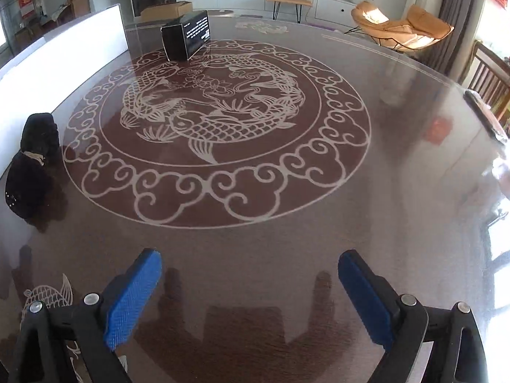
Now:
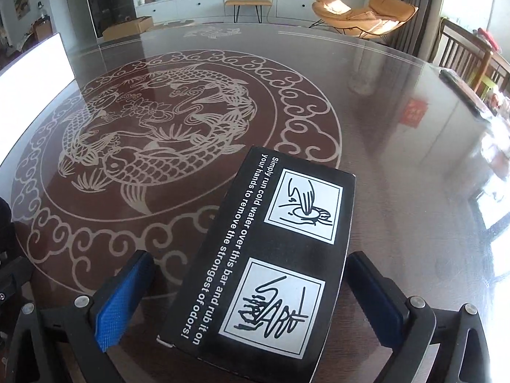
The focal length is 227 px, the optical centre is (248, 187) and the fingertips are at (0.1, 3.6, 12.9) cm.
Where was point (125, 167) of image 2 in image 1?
[192, 126]
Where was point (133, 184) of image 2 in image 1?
[200, 140]
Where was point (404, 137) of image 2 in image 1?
[426, 154]
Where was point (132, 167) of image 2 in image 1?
[199, 127]
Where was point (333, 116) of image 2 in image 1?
[366, 114]
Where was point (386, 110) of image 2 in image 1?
[413, 124]
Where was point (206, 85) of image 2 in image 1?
[261, 72]
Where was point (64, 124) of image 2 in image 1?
[123, 86]
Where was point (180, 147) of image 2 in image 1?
[242, 117]
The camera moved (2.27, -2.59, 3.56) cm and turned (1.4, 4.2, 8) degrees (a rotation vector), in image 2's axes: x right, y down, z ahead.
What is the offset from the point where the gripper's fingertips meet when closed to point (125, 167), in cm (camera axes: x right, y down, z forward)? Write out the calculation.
In image 1: (192, 126)
Lens distortion: too large to triangulate
Depth: about 15.4 cm
Right of the camera: about -9.3 cm
Down from the camera: about -1.6 cm
Offset = (right, down, depth) - fingertips = (-9.3, -1.6, 15.4) - (0.1, 3.6, 12.9) = (-9.4, -5.2, 2.5) cm
Between the fingers? no
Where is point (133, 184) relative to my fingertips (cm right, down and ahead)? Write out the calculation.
In image 1: (200, 140)
Lens distortion: too large to triangulate
Depth: about 14.4 cm
Right of the camera: about -8.0 cm
Down from the camera: about -0.2 cm
Offset = (right, down, depth) - fingertips = (-8.0, -0.2, 14.4) - (0.1, 3.6, 12.9) = (-8.1, -3.8, 1.5) cm
Between the fingers? no
